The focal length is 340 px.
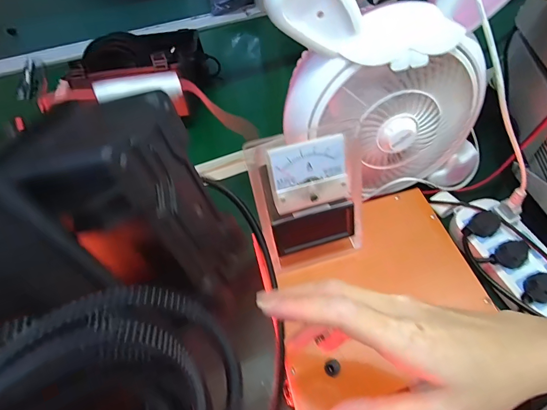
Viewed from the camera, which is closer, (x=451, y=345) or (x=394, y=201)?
(x=451, y=345)

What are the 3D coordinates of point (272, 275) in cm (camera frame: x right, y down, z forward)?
(0.1, 6.2, 30.8)

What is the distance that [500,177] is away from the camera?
454mm

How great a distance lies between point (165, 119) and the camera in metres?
0.23

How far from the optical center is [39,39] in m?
0.82

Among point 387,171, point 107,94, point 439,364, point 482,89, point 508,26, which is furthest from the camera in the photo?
point 508,26

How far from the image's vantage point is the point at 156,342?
0.14m

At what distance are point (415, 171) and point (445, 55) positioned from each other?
0.460ft

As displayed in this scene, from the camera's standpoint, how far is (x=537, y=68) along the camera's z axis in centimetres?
43.0

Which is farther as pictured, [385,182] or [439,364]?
[385,182]

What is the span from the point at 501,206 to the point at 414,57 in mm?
214

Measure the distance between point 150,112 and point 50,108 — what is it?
0.261ft

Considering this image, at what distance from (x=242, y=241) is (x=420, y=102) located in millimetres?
218

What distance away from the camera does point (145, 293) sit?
147 mm

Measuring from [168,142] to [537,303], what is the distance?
38.0cm

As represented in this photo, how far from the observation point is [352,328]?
15.7cm

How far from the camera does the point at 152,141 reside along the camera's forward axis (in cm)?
21.1

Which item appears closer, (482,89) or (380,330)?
(380,330)

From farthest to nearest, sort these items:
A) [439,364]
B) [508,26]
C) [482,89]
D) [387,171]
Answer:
[508,26]
[387,171]
[482,89]
[439,364]

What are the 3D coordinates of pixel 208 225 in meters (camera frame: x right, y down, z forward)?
(-0.046, 0.014, 0.263)

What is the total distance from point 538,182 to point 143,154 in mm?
444

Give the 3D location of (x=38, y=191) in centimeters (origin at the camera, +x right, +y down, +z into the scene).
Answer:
(-11.6, -0.8, 18.5)

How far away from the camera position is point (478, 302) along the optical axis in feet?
1.01
